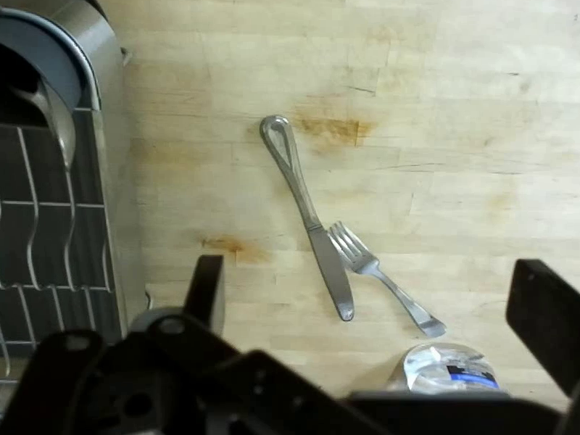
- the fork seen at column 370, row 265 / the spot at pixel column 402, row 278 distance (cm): 4.5
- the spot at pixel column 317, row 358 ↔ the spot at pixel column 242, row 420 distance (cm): 54.6
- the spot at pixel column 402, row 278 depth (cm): 55.7
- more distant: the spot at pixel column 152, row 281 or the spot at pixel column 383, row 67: spot at pixel column 152, row 281
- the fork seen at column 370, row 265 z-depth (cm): 53.6
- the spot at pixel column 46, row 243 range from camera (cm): 44.8
